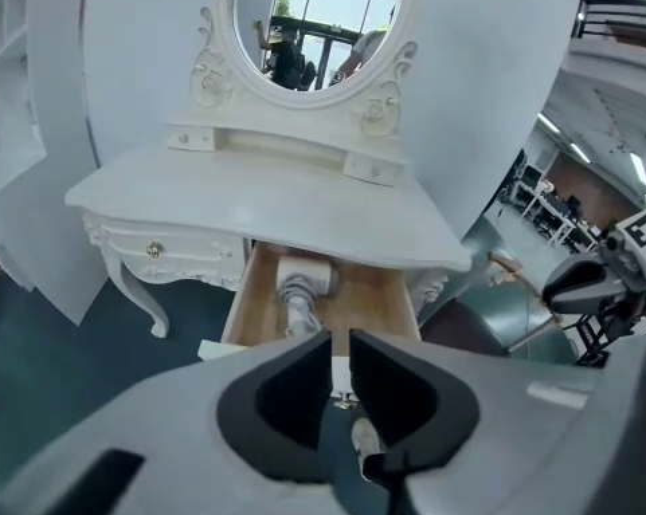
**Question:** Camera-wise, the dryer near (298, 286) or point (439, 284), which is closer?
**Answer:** the dryer near (298, 286)

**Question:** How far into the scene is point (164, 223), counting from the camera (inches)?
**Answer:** 13.1 in

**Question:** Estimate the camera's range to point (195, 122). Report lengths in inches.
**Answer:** 17.4 in

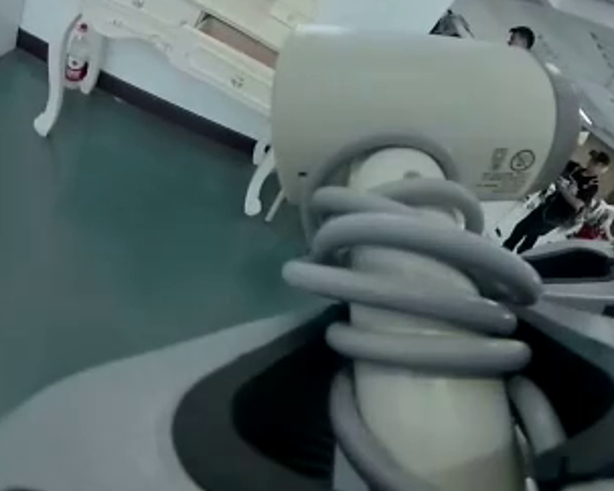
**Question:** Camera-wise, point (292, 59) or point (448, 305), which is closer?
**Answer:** point (448, 305)

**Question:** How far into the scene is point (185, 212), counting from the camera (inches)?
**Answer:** 53.9 in

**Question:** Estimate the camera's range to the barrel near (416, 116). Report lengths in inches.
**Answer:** 4.1 in

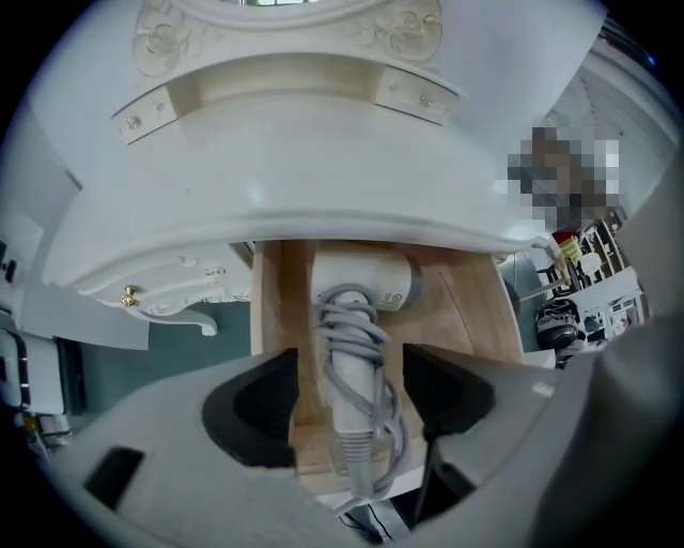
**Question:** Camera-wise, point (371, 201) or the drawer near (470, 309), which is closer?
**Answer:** point (371, 201)

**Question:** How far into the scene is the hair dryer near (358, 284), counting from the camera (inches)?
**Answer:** 5.9 in

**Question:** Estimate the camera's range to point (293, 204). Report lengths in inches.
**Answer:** 4.1 in

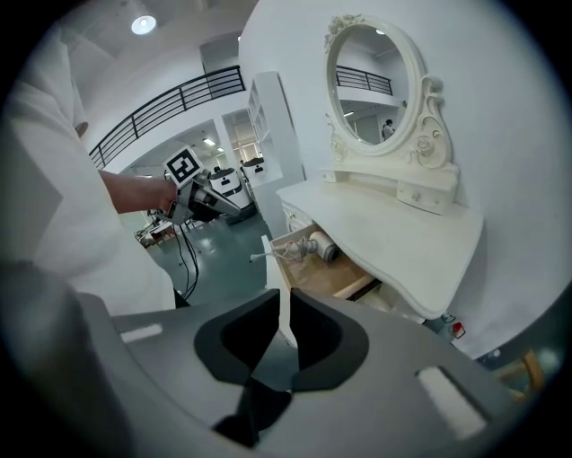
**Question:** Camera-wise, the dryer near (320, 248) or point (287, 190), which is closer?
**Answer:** the dryer near (320, 248)

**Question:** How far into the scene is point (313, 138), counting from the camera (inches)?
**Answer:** 40.1 in

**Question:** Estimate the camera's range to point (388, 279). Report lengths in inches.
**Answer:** 8.4 in

